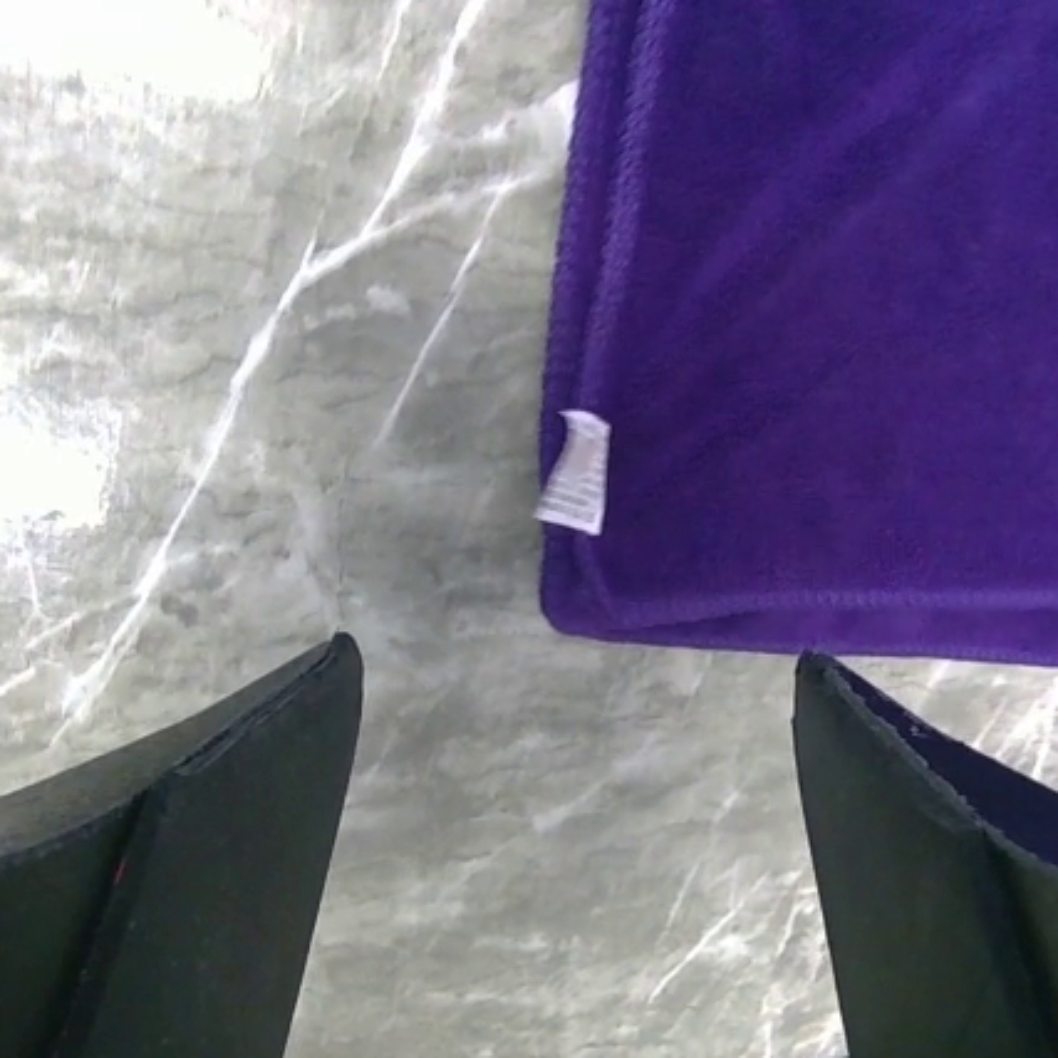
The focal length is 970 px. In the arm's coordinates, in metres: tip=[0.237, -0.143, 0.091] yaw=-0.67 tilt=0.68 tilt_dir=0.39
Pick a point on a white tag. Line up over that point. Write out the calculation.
White tag: pixel (576, 491)
Spot straight below the gripper: (458, 533)
Error right in the picture ~ 0.023 m
Error up in the picture ~ 0.011 m
Picture right, in the arm's axes = (cos(yaw), sin(yaw)) = (cos(-0.67), sin(-0.67)) = (0.784, -0.621)
Picture up, in the arm's axes = (-sin(yaw), cos(yaw)) = (0.621, 0.784)
Move = error right * picture right + error up * picture up = 0.023 * (0.784, -0.621) + 0.011 * (0.621, 0.784) = (0.025, -0.006) m
Target = tip + move = (0.237, -0.143) + (0.025, -0.006) = (0.262, -0.149) m
Distance to move = sqrt(0.025**2 + (-0.006)**2) = 0.026 m
Already lined up (within 0.02 m)? 0.026 >= 0.02, so no
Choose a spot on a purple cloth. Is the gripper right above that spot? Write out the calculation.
Purple cloth: pixel (982, 298)
Spot straight below the gripper: (458, 533)
Error right in the picture ~ 0.131 m
Error up in the picture ~ 0.052 m
Picture right, in the arm's axes = (cos(yaw), sin(yaw)) = (cos(-0.67), sin(-0.67)) = (0.784, -0.621)
Picture up, in the arm's axes = (-sin(yaw), cos(yaw)) = (0.621, 0.784)
Move = error right * picture right + error up * picture up = 0.131 * (0.784, -0.621) + 0.052 * (0.621, 0.784) = (0.135, -0.041) m
Target = tip + move = (0.237, -0.143) + (0.135, -0.041) = (0.372, -0.184) m
Distance to move = sqrt(0.135**2 + (-0.041)**2) = 0.141 m
Lined up (within 0.02 m)? 0.141 >= 0.02, so no
